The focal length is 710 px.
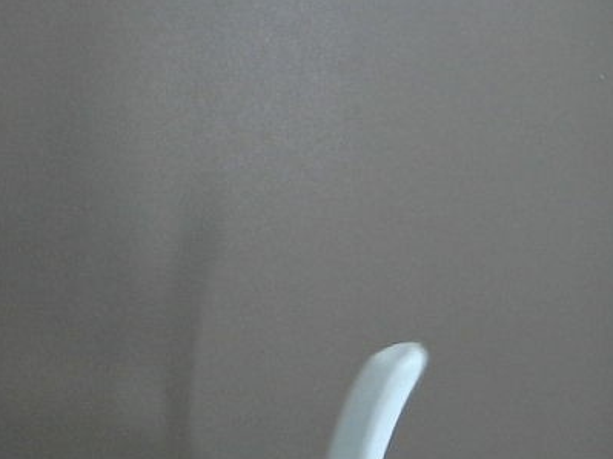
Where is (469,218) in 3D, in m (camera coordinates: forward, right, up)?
(0.299, 0.069, 0.005)

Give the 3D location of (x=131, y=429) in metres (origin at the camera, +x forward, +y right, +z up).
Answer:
(0.229, -0.055, -0.063)

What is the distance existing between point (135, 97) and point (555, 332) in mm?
198

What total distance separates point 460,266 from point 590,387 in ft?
0.271

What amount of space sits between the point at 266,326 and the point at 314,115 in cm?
8.4

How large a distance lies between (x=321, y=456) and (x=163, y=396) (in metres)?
0.060

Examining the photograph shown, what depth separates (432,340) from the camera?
280 millimetres

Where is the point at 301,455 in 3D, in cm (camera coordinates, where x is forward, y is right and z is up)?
(25.0, -0.1, -7.8)

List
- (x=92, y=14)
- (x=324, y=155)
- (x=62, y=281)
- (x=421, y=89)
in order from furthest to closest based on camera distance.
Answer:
(x=421, y=89) → (x=324, y=155) → (x=92, y=14) → (x=62, y=281)

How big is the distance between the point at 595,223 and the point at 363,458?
0.161m

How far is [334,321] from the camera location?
264 millimetres

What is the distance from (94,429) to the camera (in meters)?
0.224

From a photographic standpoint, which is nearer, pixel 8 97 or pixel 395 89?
pixel 8 97

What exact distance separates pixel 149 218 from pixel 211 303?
3.5 centimetres

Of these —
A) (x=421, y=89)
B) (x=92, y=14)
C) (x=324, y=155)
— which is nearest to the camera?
(x=92, y=14)

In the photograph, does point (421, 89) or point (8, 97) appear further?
point (421, 89)

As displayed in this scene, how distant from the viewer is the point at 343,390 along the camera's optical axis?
0.260 metres

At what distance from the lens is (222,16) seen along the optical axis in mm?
269

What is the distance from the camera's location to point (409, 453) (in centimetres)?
26.7

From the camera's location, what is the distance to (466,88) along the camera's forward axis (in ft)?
1.021

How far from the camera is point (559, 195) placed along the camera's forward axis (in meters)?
0.322

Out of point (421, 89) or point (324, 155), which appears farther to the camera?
point (421, 89)

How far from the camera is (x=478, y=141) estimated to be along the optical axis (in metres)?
0.308
